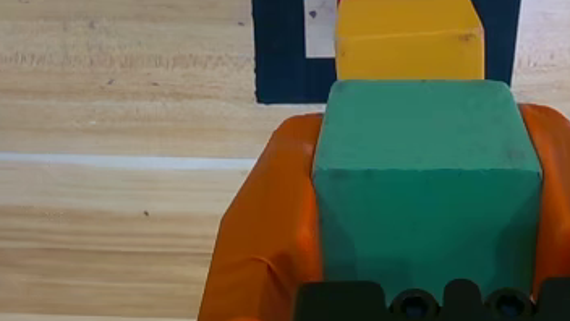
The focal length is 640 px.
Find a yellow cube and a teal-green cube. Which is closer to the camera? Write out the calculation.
Yellow cube: at (425, 34), depth ≈ 16.9 cm
Teal-green cube: at (425, 172), depth ≈ 11.0 cm
Depths: 11.0 < 16.9
Answer: teal-green cube
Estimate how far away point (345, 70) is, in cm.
17.3
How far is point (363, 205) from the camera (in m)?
0.113
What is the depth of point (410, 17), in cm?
17.8
